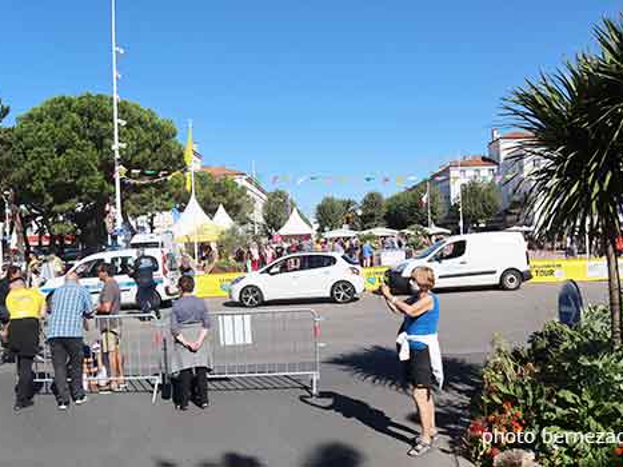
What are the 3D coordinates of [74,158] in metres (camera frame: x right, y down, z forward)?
(-14.75, -4.68, 35.42)

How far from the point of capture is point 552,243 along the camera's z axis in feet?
19.0

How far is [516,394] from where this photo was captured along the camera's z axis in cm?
508

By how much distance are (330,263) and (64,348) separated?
10633 millimetres

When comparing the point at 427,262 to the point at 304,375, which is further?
the point at 427,262

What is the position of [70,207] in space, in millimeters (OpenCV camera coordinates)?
(-15576, -1678, 36774)

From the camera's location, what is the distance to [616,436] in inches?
172

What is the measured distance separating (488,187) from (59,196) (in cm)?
5152

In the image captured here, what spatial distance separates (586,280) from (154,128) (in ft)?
99.8

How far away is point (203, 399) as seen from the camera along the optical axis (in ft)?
22.1

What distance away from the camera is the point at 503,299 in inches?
638

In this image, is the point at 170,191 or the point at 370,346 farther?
the point at 170,191

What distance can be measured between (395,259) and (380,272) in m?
5.08

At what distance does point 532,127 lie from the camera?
5650 mm

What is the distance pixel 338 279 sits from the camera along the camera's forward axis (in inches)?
661

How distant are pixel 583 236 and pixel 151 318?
5.68 m

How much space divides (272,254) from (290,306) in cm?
1247

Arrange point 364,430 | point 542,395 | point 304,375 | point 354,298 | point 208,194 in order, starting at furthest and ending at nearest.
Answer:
1. point 208,194
2. point 354,298
3. point 304,375
4. point 364,430
5. point 542,395

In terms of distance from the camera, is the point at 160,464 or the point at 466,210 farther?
the point at 466,210

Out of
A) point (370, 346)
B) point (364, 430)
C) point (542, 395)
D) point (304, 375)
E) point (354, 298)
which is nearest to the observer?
point (542, 395)

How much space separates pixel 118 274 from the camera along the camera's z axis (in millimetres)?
16104

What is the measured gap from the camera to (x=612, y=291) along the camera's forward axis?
18.2 feet

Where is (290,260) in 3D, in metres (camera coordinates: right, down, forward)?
(-0.63, 0.80, 17.10)
